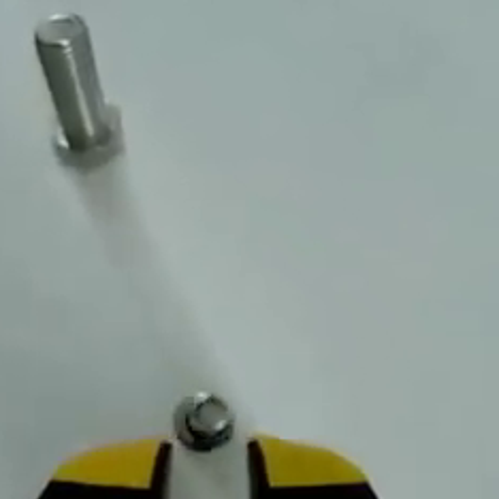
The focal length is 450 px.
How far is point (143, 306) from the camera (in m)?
0.168
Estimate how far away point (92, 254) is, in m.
0.176
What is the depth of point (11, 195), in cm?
18.8
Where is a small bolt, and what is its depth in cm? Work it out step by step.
Location: (205, 421)
Edges: (178, 434), (230, 408)
Apparent size = √((230 - 178)² + (434 - 408)²) = 58 px
Real size ≈ 2.0 cm
Distance from the camera = focal length × real size / apparent size = 450 × 2.0 / 58 = 15.5 cm
